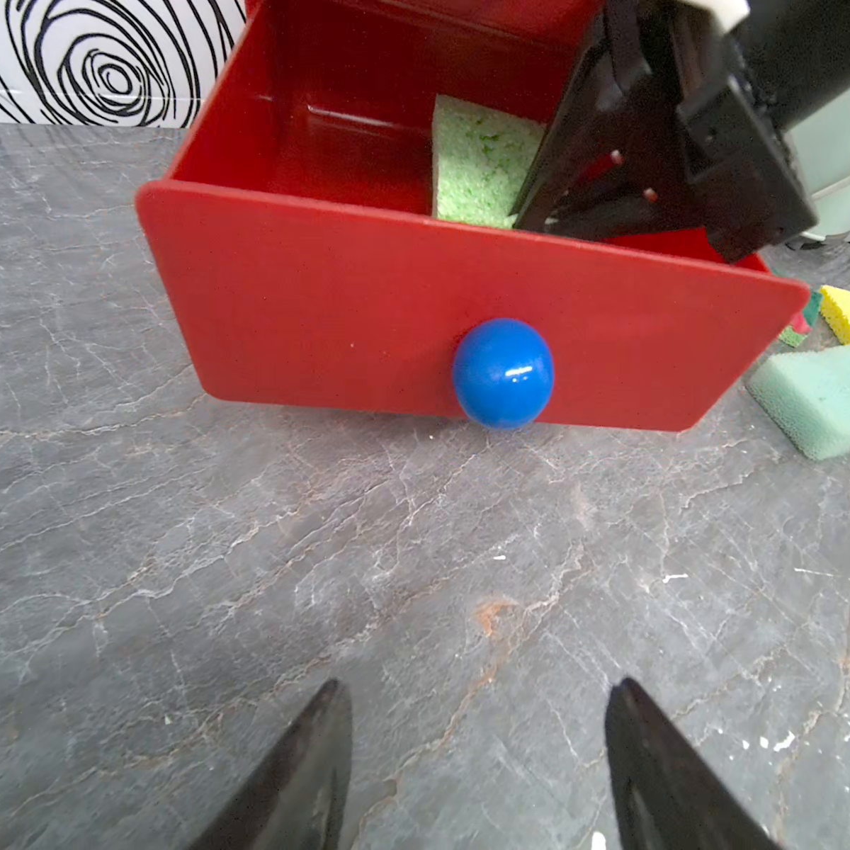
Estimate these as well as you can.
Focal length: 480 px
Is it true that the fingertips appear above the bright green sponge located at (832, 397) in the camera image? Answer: no
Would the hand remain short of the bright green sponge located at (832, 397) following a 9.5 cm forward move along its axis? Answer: yes
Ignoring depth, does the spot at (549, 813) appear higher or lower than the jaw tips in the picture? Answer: lower
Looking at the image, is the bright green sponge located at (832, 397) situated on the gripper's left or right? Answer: right
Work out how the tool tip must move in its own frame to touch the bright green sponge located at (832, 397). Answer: right 24.3 cm, down 4.1 cm and forward 23.6 cm
